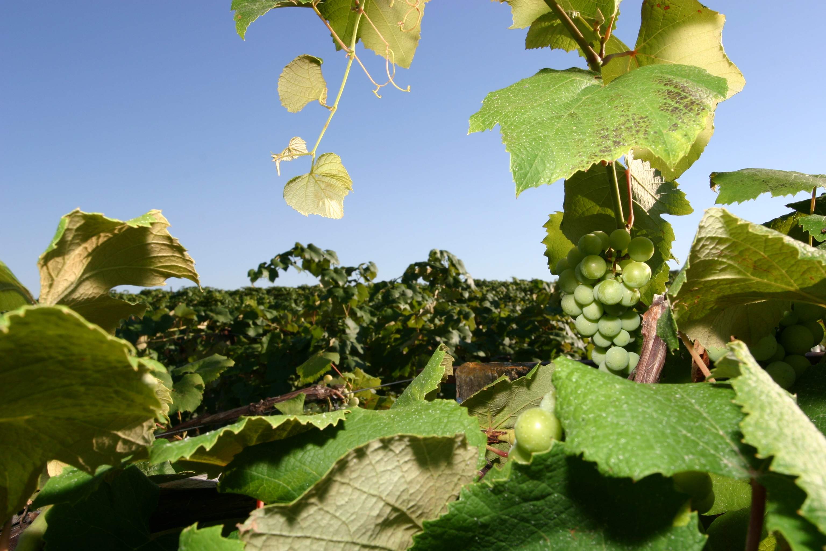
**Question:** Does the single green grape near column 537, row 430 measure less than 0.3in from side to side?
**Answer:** no

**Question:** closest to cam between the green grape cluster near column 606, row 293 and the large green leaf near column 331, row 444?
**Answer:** the large green leaf

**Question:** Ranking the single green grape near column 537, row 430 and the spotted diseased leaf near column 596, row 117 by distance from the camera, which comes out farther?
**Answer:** the spotted diseased leaf

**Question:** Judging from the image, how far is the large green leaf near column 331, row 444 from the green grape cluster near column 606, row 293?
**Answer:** around 19.4cm

